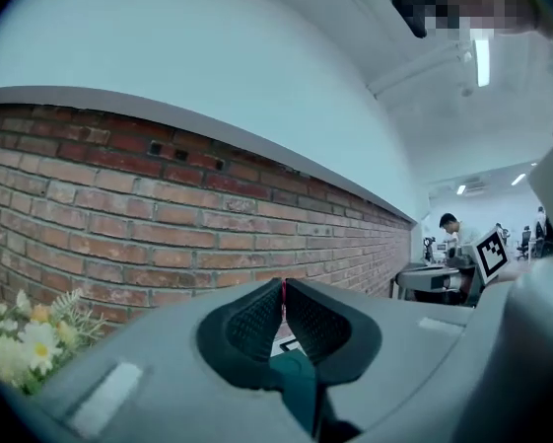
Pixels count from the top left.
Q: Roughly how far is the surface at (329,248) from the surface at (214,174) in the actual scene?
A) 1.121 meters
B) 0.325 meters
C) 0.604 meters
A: C
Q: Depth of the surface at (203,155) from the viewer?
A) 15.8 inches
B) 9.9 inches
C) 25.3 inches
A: A
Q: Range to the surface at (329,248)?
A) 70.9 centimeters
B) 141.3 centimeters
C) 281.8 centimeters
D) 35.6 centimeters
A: A
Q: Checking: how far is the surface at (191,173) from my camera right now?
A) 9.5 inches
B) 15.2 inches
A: B
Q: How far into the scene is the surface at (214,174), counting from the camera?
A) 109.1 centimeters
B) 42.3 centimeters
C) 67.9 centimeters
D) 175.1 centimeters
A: B
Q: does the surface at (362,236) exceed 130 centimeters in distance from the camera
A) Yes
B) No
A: B
